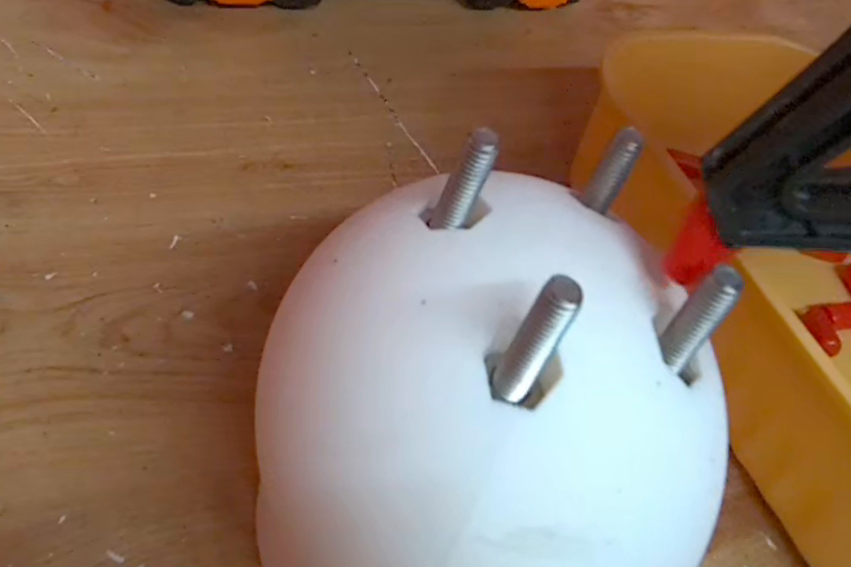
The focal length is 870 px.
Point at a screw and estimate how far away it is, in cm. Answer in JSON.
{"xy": [531, 349], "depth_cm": 16.5}
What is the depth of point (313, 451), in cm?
18.6
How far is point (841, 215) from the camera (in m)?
0.177
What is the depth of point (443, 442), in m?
0.171
